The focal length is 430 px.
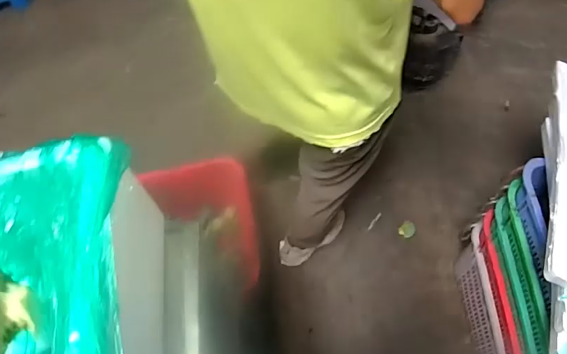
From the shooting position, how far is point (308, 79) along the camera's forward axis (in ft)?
2.02

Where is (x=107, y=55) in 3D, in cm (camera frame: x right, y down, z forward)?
(-86.0, -63.9, 197.2)

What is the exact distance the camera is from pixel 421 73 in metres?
1.63

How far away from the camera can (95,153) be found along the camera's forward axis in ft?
1.56

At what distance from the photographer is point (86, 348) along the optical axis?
35.5cm

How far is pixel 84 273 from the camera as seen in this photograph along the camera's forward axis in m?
0.39

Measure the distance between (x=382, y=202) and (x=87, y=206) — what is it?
1.22 m

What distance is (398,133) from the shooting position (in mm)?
1597

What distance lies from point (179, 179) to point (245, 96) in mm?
540

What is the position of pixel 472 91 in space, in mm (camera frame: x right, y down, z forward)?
(743, -354, 1549)

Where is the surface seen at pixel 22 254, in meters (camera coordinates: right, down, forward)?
(-0.383, 0.105, 0.541)

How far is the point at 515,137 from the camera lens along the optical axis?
1496 mm

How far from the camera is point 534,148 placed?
1.51 metres

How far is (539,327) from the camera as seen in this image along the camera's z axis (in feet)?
2.67
